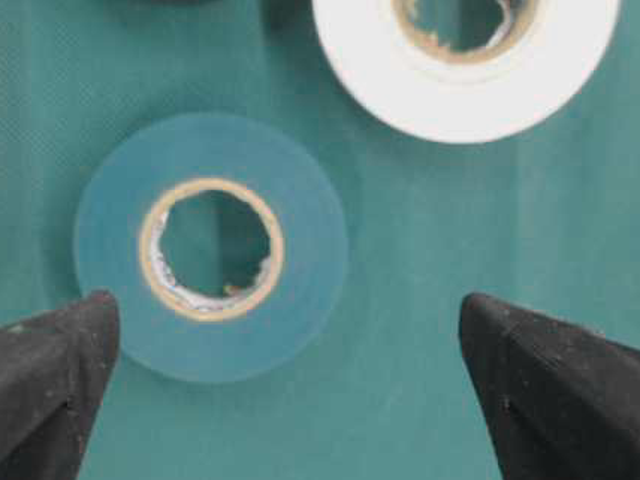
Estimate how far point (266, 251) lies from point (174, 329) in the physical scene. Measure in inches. 1.4 inches.
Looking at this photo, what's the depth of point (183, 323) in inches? 9.7 inches.
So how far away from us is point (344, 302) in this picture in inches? 10.5 inches.
